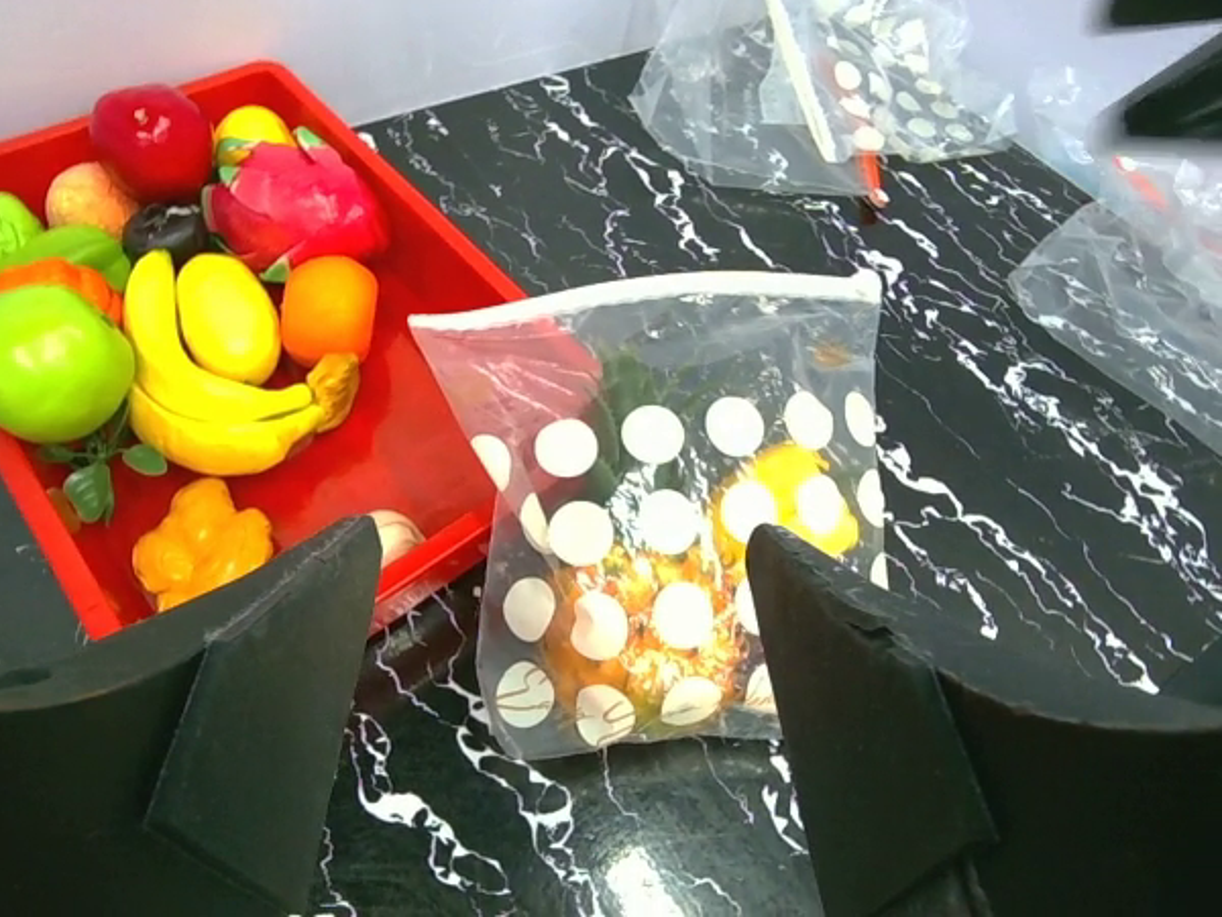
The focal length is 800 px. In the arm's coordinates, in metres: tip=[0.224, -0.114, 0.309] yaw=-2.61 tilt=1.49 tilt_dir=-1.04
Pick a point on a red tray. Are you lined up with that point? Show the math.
Red tray: pixel (400, 457)
Going straight down, the gripper lands at: (511, 825)
Gap right in the image: about -0.082 m
Gap up in the image: about 0.211 m
Image right, in the arm's axes = (cos(yaw), sin(yaw)) = (cos(-2.61), sin(-2.61)) = (-0.862, -0.507)
Image up, in the arm's axes = (-sin(yaw), cos(yaw)) = (0.507, -0.862)
Move = gap right * image right + gap up * image up = -0.082 * (-0.862, -0.507) + 0.211 * (0.507, -0.862) = (0.178, -0.140) m
Goal = tip + move = (0.224, -0.114) + (0.178, -0.140) = (0.402, -0.254) m
Distance to move = sqrt(0.178^2 + (-0.140)^2) = 0.226 m
Lined up (within 0.02 m)? 0.226 >= 0.02, so no
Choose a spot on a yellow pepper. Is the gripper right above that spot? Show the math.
Yellow pepper: pixel (206, 545)
Going straight down, the gripper lands at: (511, 825)
Gap right in the image: about -0.174 m
Gap up in the image: about 0.130 m
Image right, in the arm's axes = (cos(yaw), sin(yaw)) = (cos(-2.61), sin(-2.61)) = (-0.862, -0.507)
Image up, in the arm's axes = (-sin(yaw), cos(yaw)) = (0.507, -0.862)
Move = gap right * image right + gap up * image up = -0.174 * (-0.862, -0.507) + 0.130 * (0.507, -0.862) = (0.216, -0.024) m
Goal = tip + move = (0.224, -0.114) + (0.216, -0.024) = (0.440, -0.138) m
Distance to move = sqrt(0.216^2 + (-0.024)^2) = 0.217 m
Lined up (within 0.02 m)? 0.217 >= 0.02, so no
